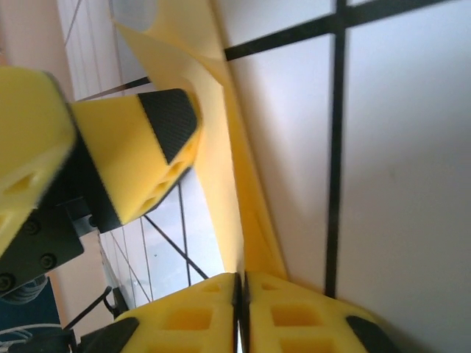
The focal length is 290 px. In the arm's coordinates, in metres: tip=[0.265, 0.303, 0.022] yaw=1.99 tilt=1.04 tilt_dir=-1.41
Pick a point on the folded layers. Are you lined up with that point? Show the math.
Folded layers: at (221, 169)
Going straight down, the gripper lands at: (268, 276)
Offset right in the image ≈ -0.019 m
Offset up in the image ≈ 0.034 m
Image right, in the arm's axes = (cos(yaw), sin(yaw)) = (cos(1.99), sin(1.99)) = (-0.407, 0.913)
Image up, in the arm's axes = (-sin(yaw), cos(yaw)) = (-0.913, -0.407)
Move = offset right * image right + offset up * image up = -0.019 * (-0.407, 0.913) + 0.034 * (-0.913, -0.407) = (-0.023, -0.031) m
Goal = tip + move = (0.265, 0.303) + (-0.023, -0.031) = (0.242, 0.272) m
Distance to move = sqrt((-0.023)^2 + (-0.031)^2) = 0.039 m
Lined up (within 0.02 m)? 0.039 >= 0.02, so no
